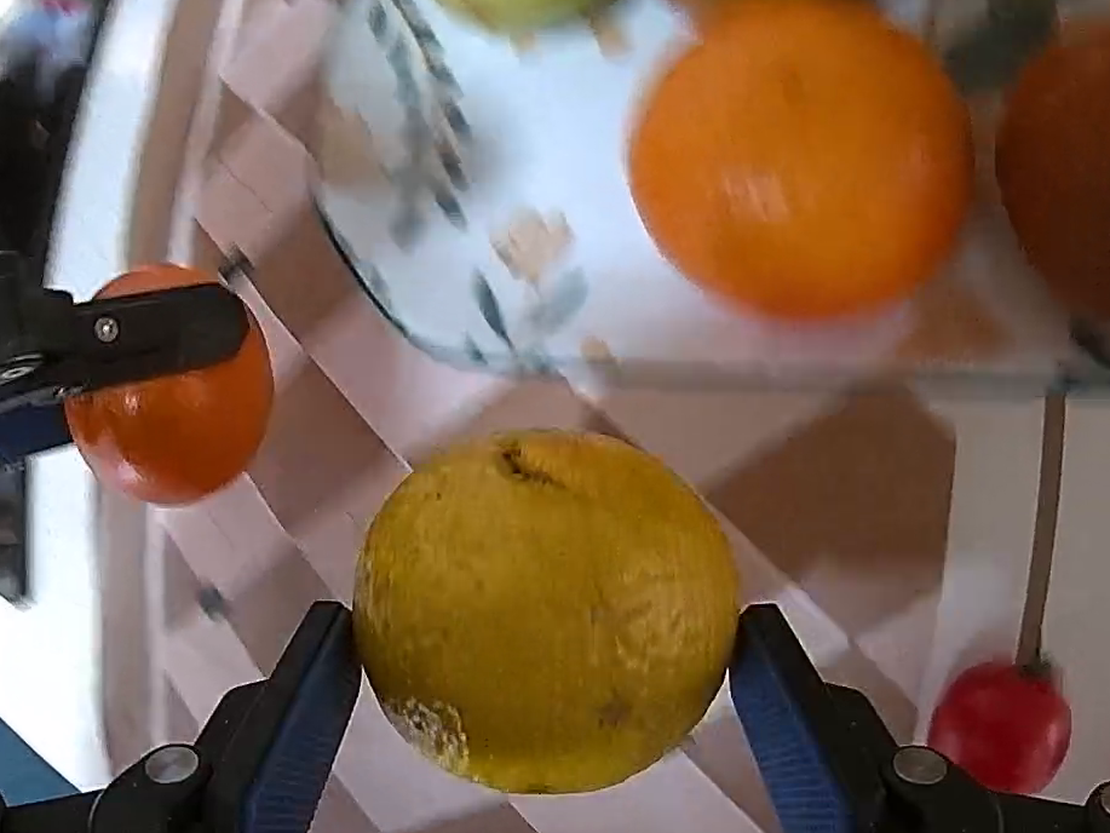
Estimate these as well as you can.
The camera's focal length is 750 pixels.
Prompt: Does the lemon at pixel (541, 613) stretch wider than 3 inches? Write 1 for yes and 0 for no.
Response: 0

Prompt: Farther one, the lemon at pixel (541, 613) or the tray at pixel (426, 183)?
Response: The tray

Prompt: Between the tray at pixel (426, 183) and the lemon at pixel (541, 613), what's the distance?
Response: 139 millimeters

